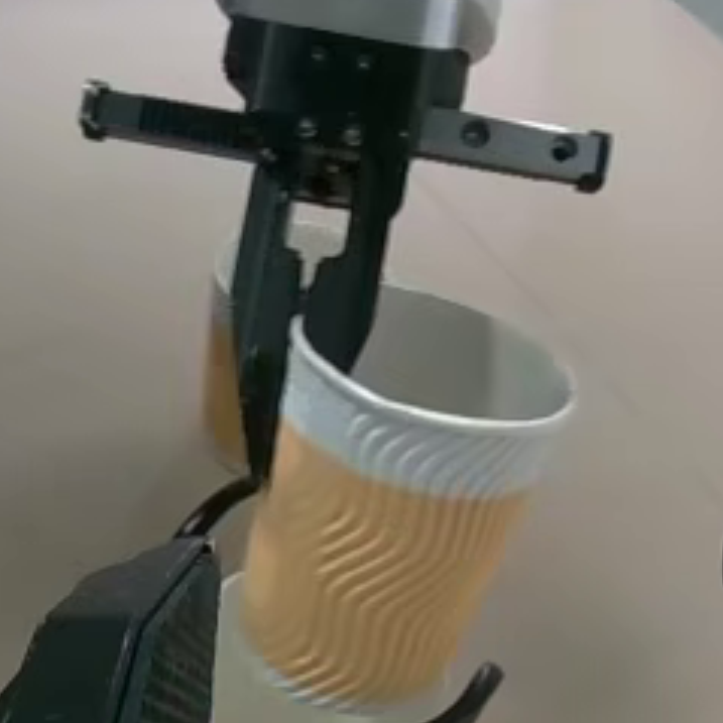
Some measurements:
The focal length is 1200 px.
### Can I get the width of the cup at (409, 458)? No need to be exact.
0.06 m

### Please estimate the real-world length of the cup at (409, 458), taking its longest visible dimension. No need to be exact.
0.11 m

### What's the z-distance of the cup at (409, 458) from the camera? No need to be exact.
0.26 m

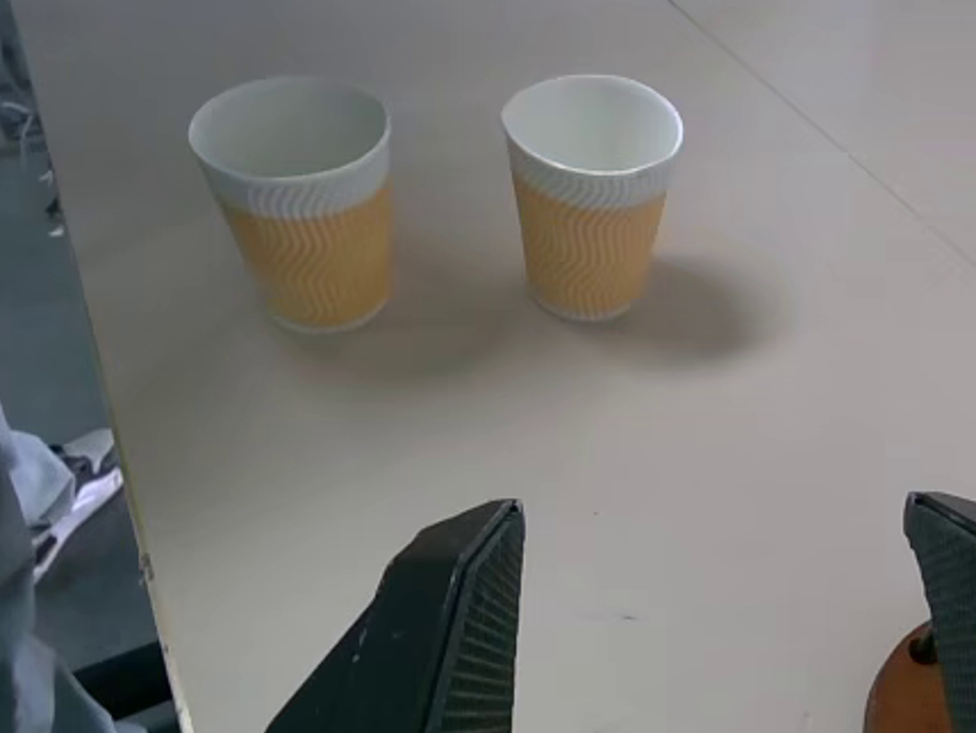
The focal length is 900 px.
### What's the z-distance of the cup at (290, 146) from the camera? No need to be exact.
0.37 m

